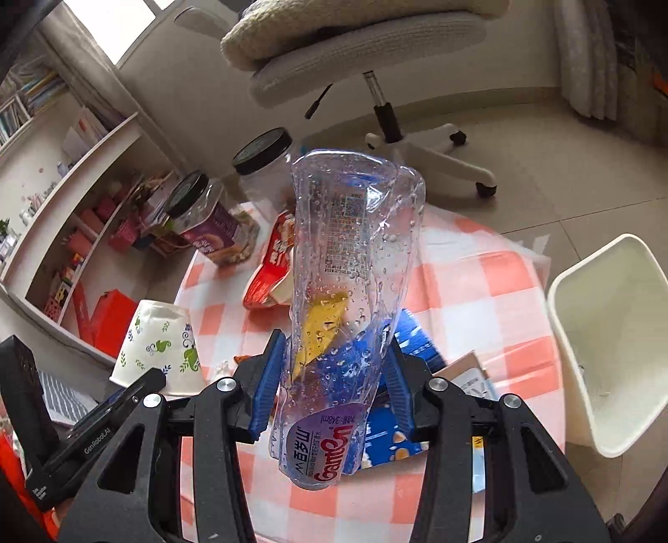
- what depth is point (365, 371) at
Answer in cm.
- About 9.0 cm.
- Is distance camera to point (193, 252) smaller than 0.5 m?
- No.
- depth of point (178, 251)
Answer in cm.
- About 126.6 cm.
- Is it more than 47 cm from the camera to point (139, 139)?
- Yes.
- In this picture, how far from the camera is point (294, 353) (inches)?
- About 3.7 in.
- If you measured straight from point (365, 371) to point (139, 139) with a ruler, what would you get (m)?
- About 1.492 m.
